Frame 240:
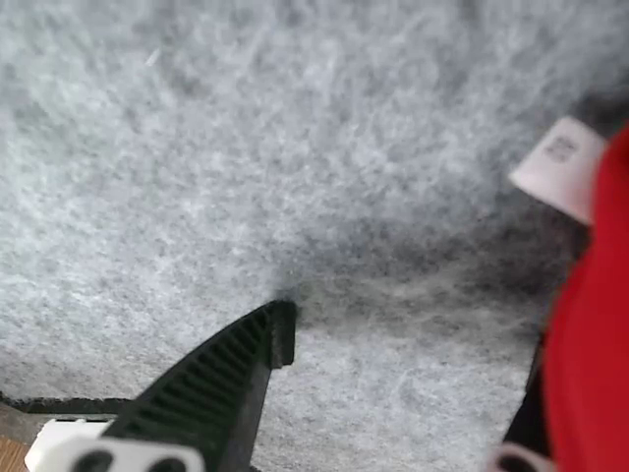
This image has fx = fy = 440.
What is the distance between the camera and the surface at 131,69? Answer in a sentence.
Relative to the camera, the surface at 131,69 sits at a depth of 7.0 cm.
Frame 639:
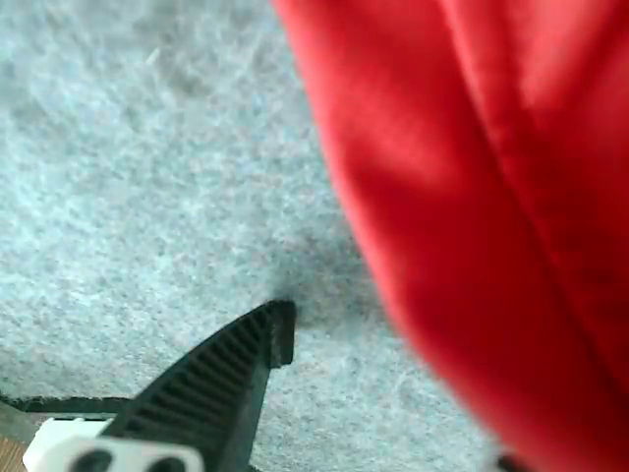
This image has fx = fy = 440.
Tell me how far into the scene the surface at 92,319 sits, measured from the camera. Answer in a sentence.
The estimated depth of the surface at 92,319 from the camera is 12.4 cm.
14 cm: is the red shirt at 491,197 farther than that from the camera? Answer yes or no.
No.
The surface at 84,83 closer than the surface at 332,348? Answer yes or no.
Yes.
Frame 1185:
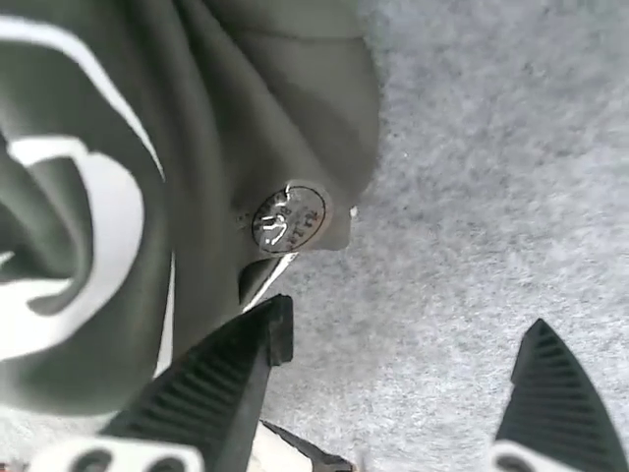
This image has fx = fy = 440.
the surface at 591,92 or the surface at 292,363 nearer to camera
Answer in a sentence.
Checking the surface at 591,92 against the surface at 292,363, the one with less depth is the surface at 591,92.
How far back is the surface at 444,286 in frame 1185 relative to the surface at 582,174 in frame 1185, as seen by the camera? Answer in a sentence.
How much farther the surface at 444,286 in frame 1185 is than the surface at 582,174 in frame 1185 from the camera: 3.4 cm.
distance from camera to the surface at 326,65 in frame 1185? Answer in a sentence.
The camera is separated from the surface at 326,65 in frame 1185 by 15.3 cm.
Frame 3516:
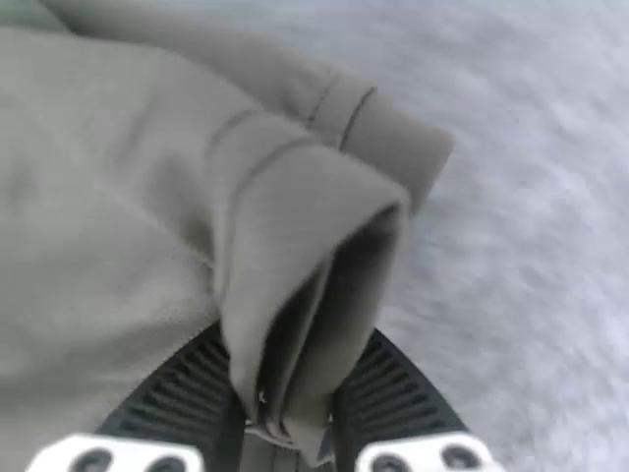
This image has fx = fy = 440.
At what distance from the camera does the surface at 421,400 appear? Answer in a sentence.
The camera is separated from the surface at 421,400 by 9.0 cm.
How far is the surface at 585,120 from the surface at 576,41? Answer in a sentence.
The 3D distance between the surface at 585,120 and the surface at 576,41 comes to 2.0 cm.
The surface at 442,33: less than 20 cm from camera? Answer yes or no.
Yes.
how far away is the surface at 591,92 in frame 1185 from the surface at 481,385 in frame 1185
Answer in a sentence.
Going straight from the surface at 481,385 in frame 1185 to the surface at 591,92 in frame 1185 covers 15.2 cm.
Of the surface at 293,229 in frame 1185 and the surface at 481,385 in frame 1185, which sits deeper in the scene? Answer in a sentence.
Comparing how far the surface at 293,229 in frame 1185 and the surface at 481,385 in frame 1185 are from the camera, the farther is the surface at 481,385 in frame 1185.
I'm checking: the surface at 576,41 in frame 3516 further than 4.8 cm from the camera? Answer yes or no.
Yes.
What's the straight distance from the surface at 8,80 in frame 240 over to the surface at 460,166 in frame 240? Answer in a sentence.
The straight-line distance between the surface at 8,80 in frame 240 and the surface at 460,166 in frame 240 is 7.8 cm.
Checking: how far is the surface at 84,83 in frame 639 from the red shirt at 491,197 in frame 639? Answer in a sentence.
Measured in 3D, the distance from the surface at 84,83 in frame 639 to the red shirt at 491,197 in frame 639 is 6.7 cm.
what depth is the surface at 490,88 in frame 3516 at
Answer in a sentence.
The depth of the surface at 490,88 in frame 3516 is 11.8 cm.
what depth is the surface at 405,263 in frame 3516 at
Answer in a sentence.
Seen from the camera, the surface at 405,263 in frame 3516 lies at a depth of 12.7 cm.
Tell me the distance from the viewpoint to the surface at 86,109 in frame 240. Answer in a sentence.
The depth at the surface at 86,109 in frame 240 is 7.7 cm.
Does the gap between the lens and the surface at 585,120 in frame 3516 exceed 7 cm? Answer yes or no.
Yes.
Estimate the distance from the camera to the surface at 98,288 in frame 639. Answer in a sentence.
The surface at 98,288 in frame 639 sits 11.3 cm from the camera.
